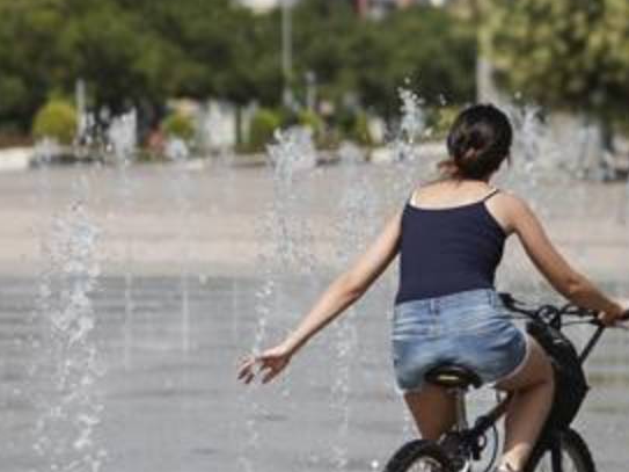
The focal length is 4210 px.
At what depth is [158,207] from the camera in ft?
201

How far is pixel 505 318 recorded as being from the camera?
33.3ft

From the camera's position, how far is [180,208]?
61295mm

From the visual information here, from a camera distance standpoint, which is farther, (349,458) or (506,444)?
(349,458)

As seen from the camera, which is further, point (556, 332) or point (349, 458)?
point (349, 458)

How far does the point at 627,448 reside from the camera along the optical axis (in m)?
17.8

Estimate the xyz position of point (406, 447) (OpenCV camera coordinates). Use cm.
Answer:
(22, 50, 995)

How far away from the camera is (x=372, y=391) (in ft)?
70.5

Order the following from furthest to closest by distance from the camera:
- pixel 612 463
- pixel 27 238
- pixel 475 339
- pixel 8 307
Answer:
1. pixel 27 238
2. pixel 8 307
3. pixel 612 463
4. pixel 475 339

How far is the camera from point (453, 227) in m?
10.2

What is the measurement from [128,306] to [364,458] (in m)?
14.0

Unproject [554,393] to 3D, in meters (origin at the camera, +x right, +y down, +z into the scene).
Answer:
(0.60, 0.39, 10.47)

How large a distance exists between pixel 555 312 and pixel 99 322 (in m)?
18.2

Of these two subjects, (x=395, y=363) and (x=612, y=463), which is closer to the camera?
(x=395, y=363)

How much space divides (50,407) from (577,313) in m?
9.92

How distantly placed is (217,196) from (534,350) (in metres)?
62.6

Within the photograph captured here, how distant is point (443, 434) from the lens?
10.2 m

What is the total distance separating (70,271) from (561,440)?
30.2m

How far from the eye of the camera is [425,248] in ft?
33.6

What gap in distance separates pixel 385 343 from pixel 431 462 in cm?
1614

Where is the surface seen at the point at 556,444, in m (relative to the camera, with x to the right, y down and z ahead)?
(0.61, 0.53, 10.66)

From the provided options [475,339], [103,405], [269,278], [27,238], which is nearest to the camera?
[475,339]

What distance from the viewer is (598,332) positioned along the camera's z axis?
10.6 metres
